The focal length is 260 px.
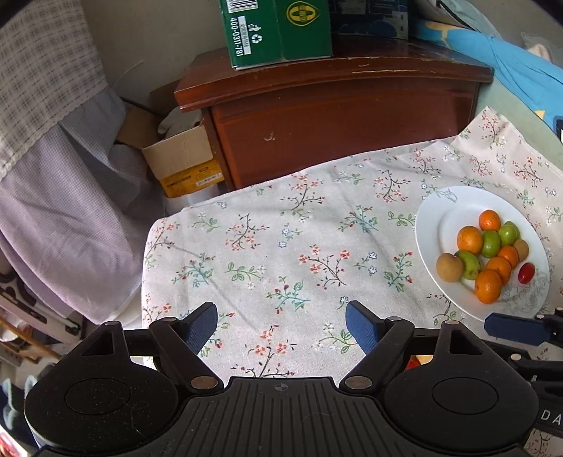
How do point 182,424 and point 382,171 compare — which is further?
point 382,171

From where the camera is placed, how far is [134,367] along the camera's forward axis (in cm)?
6.0

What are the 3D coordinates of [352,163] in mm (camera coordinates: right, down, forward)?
(101, -115, 360)

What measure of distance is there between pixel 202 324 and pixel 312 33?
0.291 m

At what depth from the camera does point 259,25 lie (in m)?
0.204

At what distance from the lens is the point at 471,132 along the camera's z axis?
33.7cm

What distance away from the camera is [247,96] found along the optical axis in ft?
0.853

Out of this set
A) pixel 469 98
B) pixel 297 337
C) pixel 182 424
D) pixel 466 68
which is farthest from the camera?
pixel 469 98

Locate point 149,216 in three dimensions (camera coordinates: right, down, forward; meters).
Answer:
(-0.273, -0.054, 0.490)

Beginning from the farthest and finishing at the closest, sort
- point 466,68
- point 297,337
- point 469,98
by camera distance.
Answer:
point 469,98 > point 466,68 > point 297,337

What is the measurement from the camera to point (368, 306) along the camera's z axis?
239mm

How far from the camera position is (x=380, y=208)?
31.2 centimetres

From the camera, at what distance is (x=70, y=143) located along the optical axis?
29.0 cm

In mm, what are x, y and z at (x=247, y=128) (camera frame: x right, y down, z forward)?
(-43, -143, 304)

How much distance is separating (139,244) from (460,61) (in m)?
0.647

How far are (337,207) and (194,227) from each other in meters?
0.187

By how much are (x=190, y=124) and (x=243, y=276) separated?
420 millimetres

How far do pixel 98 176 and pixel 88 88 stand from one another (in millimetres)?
169

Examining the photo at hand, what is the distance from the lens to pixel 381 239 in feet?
0.934

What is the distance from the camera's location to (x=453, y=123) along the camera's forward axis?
1.159 ft

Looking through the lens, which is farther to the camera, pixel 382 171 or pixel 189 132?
pixel 189 132

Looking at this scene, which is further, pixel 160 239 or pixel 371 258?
pixel 160 239

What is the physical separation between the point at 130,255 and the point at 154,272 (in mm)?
213
